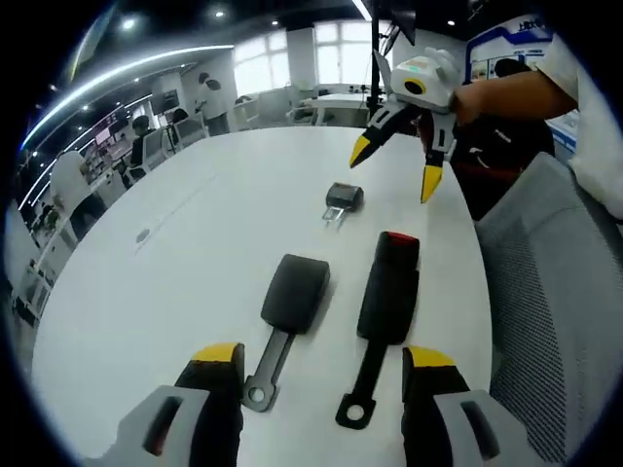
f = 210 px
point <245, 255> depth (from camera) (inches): 10
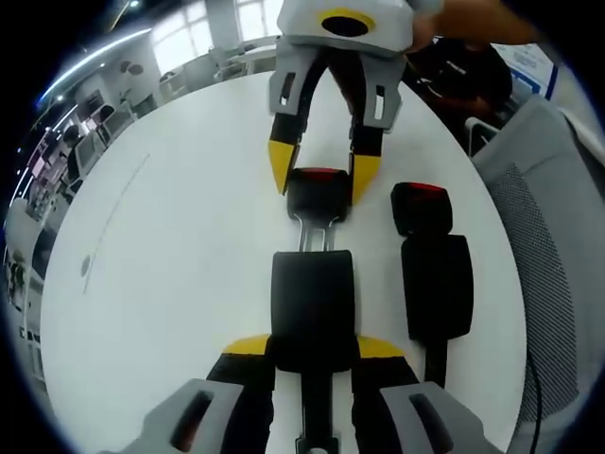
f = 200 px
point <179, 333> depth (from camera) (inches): 5
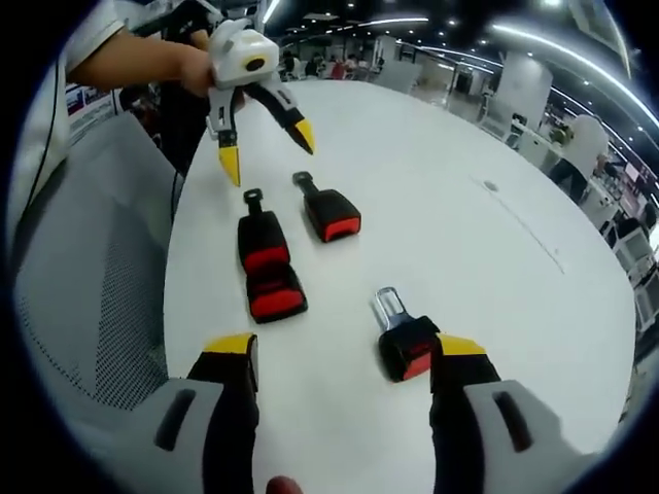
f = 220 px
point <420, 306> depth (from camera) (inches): 9
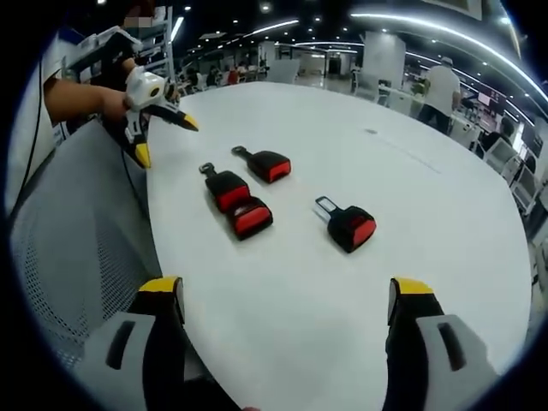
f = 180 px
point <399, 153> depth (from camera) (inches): 18
